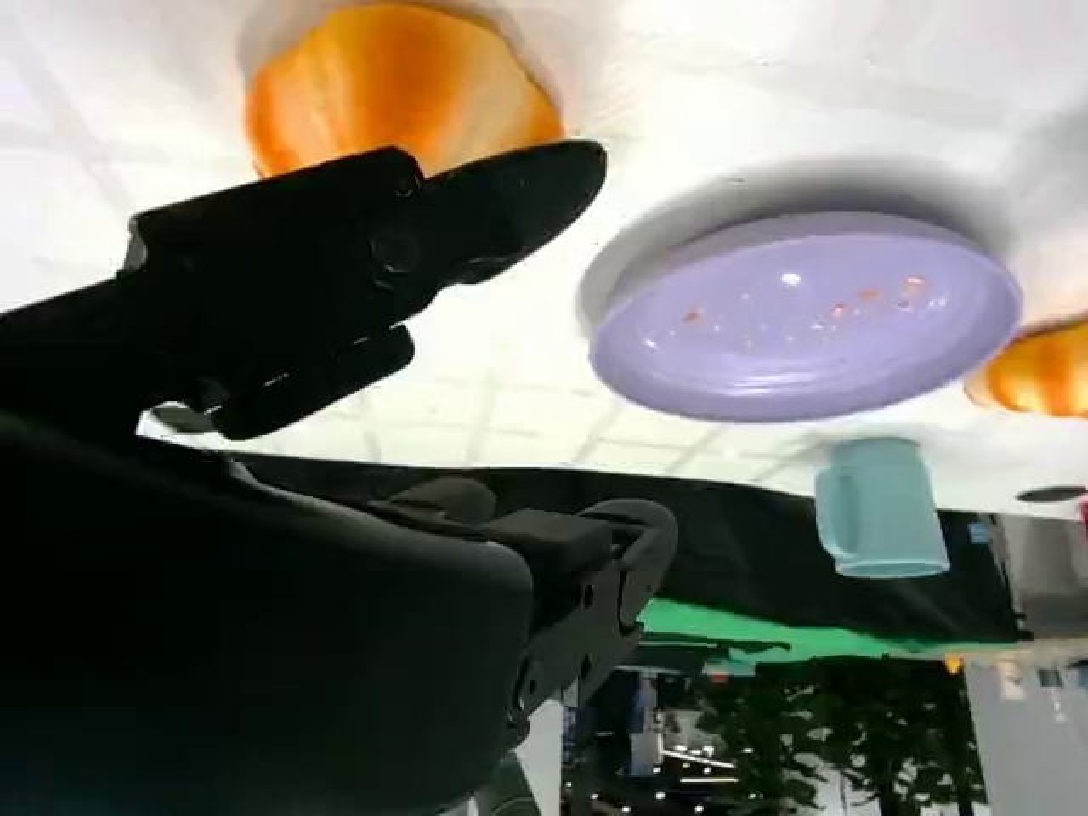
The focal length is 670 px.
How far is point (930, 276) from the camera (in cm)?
29.5
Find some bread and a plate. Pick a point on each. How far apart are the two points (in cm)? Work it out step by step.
Bread: pixel (396, 85), depth ≈ 19.2 cm
Plate: pixel (799, 317), depth ≈ 32.8 cm
Offset across the image ≈ 17.5 cm
Depth offset = 32.8 - 19.2 = 13.6 cm
Straight-line distance = sqrt(offset across the image^2 + depth offset^2) = sqrt(17.5^2 + 13.6^2) = 22.2 cm
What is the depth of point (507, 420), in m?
0.49
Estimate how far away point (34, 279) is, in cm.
32.7
